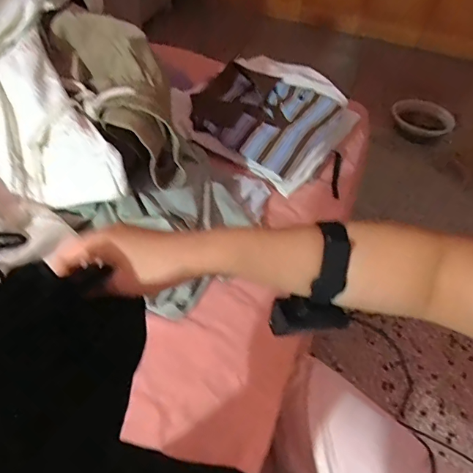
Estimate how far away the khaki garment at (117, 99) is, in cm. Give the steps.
Edges: (77, 10), (166, 188)
Actual size ≈ 30.6 cm
Apparent size = √((166 − 77)² + (188 − 10)²) = 199 px
Focal length ≈ 430 px
Distance = focal length × actual size ÷ apparent size = 430 × 30.6 ÷ 199 = 66.1 cm
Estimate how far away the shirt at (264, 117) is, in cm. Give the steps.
Edges: (213, 78), (319, 167)
Actual size ≈ 28.3 cm
Apparent size = √((319 − 213)² + (167 − 78)²) = 138 px
Distance = focal length × actual size ÷ apparent size = 430 × 28.3 ÷ 138 = 88.2 cm
